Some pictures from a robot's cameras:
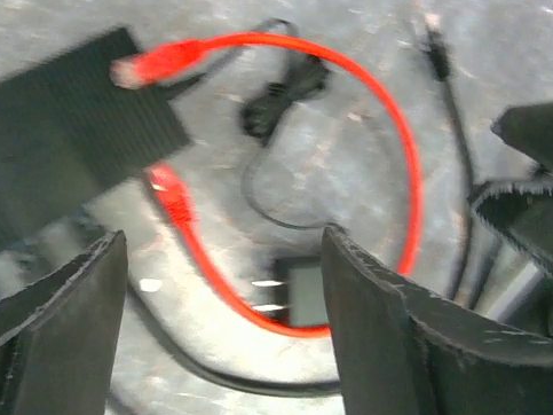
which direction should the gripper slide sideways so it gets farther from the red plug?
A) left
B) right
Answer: B
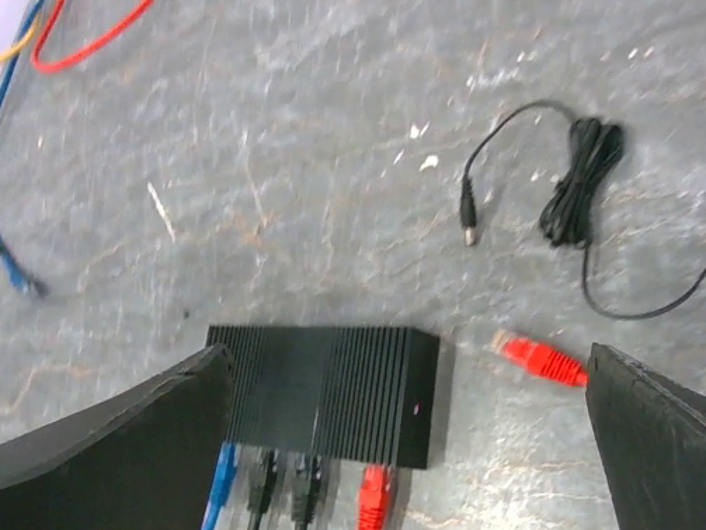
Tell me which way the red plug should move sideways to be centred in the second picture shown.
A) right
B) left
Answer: B
